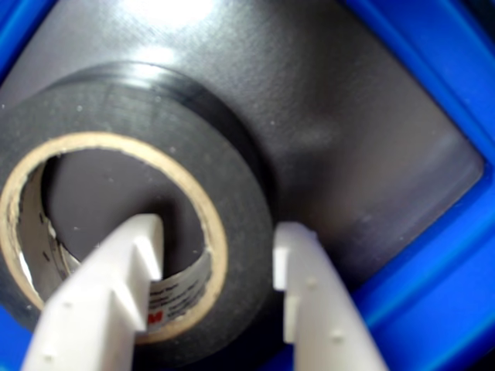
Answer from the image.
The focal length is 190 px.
Operator: Along the viewing direction, how far away is the spot at (145,28)? Use inches.
Robot: 4.3 in
Operator: how about the spot at (310,164), is it farther than 8.8 in from the camera
True or false?
Robot: false
Operator: depth from camera for the spot at (279,61)
Use inches.
Robot: 4.4 in
Operator: What's the camera's distance to the spot at (346,159)? Use inches.
Robot: 4.8 in
